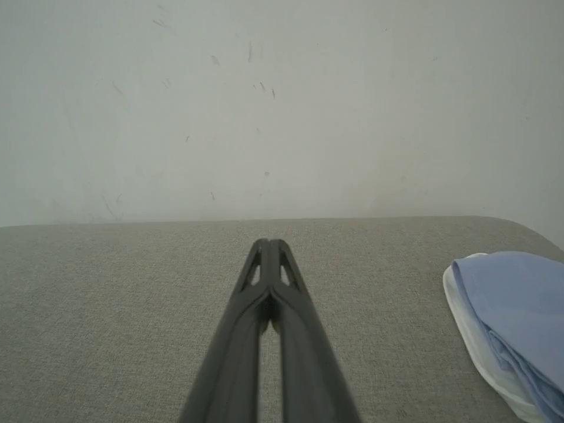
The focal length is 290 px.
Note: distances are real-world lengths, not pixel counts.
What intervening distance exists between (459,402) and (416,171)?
1.415 ft

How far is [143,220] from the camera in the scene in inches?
26.74

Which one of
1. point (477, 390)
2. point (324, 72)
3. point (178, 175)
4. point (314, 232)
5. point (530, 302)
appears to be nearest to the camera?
point (477, 390)

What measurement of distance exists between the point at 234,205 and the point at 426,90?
0.42 meters

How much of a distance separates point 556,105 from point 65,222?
1.06 metres

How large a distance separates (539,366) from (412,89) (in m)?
0.44

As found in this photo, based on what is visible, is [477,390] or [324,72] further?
[324,72]

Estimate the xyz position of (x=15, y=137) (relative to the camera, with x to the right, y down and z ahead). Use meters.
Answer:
(-0.592, -0.164, 0.603)

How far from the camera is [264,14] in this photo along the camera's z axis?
0.46 metres

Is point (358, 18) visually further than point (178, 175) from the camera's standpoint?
No

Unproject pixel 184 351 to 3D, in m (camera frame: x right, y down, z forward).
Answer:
(-0.088, 0.125, 0.255)

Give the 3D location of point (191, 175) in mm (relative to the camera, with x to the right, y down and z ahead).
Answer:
(-193, -77, 609)

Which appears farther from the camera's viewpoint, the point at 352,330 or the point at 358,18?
the point at 358,18

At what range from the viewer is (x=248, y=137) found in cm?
55.9

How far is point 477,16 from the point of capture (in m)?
0.43

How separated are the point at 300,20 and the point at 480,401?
524mm

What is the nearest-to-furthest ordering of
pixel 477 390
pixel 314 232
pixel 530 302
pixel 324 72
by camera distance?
pixel 477 390 → pixel 530 302 → pixel 314 232 → pixel 324 72

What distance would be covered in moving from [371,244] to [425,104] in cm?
28.2

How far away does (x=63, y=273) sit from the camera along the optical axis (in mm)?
368

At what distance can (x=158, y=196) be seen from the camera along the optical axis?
64.2 cm

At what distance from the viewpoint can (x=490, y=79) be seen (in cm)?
47.4

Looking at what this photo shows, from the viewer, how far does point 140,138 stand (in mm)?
579

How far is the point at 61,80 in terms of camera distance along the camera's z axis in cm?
53.5
